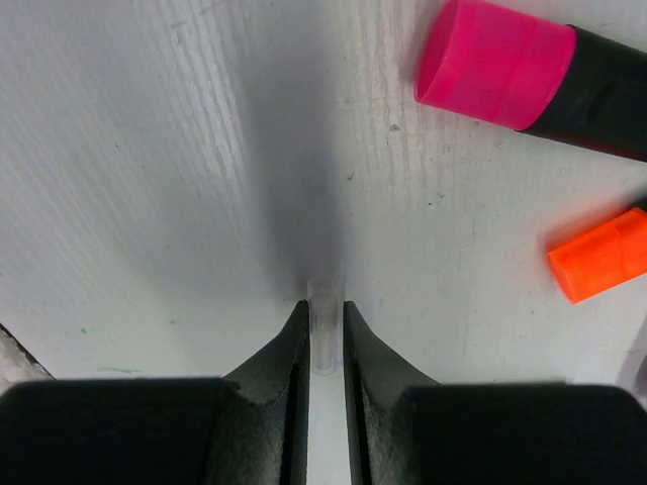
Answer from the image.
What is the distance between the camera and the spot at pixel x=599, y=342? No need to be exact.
7 inches
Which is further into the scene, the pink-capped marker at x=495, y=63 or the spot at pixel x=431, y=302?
the spot at pixel x=431, y=302
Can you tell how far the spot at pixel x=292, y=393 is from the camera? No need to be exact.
3 inches
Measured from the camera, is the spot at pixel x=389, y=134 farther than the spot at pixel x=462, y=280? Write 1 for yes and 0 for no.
0
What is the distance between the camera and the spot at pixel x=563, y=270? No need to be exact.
6 inches
